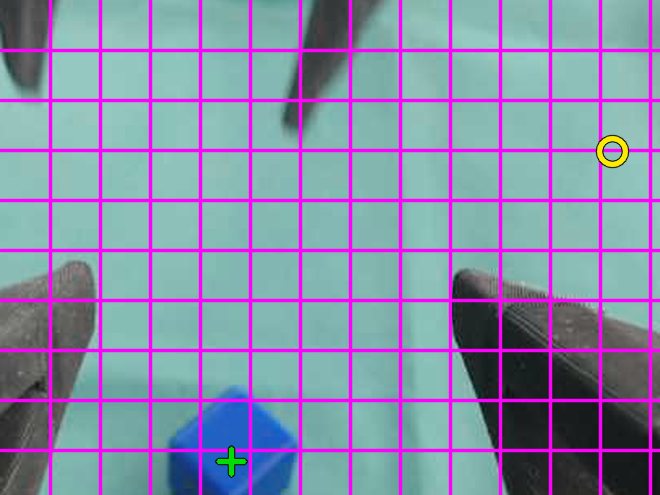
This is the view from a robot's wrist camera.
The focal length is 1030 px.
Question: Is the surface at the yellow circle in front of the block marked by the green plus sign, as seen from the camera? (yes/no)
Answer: no

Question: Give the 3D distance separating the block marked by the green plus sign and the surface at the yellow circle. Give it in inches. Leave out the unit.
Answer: 12.0

